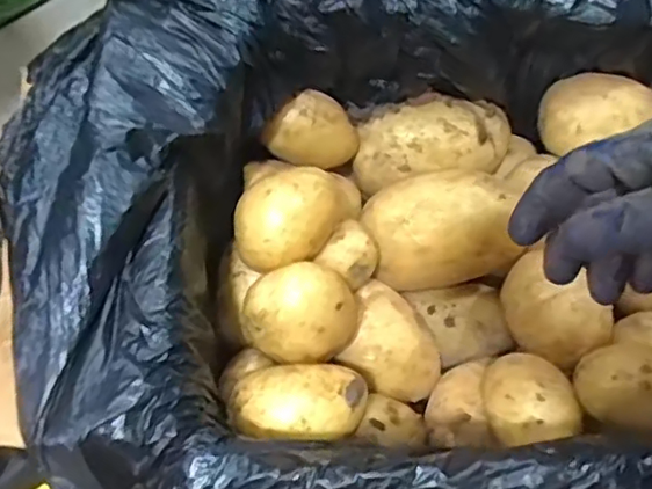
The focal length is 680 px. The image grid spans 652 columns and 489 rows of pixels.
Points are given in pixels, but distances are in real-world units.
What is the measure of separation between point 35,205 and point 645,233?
352 millimetres

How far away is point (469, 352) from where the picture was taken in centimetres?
59.1

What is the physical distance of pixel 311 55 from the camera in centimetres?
51.3

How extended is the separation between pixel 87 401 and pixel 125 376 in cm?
2.4

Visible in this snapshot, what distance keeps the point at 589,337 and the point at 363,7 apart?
0.284 meters

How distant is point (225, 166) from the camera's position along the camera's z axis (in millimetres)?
484

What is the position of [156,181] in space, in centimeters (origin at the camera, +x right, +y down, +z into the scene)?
(-10.3, -3.8, 41.5)

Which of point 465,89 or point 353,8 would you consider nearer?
point 353,8

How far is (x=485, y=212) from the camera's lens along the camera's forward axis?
51.7 cm

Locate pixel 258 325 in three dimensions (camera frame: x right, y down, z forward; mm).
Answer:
(-46, 55, 465)

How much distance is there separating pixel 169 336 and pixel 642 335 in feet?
1.160

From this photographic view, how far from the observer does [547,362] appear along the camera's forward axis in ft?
1.627

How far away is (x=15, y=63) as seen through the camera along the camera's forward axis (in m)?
0.905

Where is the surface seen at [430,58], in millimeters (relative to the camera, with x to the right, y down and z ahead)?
(80, -143, 526)

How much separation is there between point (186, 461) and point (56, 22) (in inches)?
31.35

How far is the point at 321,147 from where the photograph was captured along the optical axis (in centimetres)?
54.3

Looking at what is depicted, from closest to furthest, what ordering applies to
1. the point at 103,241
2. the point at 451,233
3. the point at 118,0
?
the point at 103,241 → the point at 118,0 → the point at 451,233

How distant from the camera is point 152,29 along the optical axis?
43.9 cm

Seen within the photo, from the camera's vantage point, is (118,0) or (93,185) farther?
(118,0)

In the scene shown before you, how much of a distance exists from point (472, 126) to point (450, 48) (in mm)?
92

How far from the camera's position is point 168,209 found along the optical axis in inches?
16.78

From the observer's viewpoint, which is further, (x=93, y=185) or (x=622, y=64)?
(x=622, y=64)

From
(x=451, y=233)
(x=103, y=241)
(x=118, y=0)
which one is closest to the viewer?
(x=103, y=241)
